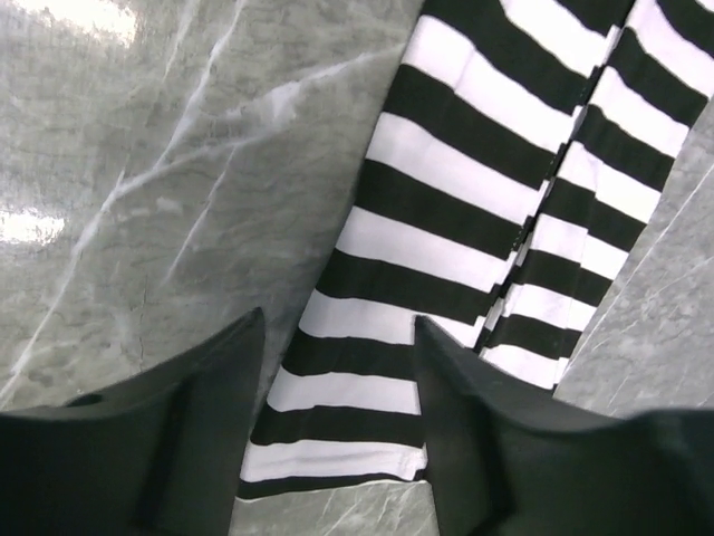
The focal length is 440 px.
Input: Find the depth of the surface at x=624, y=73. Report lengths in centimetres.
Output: 22.3
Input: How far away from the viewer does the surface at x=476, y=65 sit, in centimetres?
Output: 18.9
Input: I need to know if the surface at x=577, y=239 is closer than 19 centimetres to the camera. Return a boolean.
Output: false
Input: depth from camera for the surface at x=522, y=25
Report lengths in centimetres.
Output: 19.0
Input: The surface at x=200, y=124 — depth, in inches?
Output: 6.0
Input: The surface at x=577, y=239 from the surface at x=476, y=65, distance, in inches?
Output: 4.4
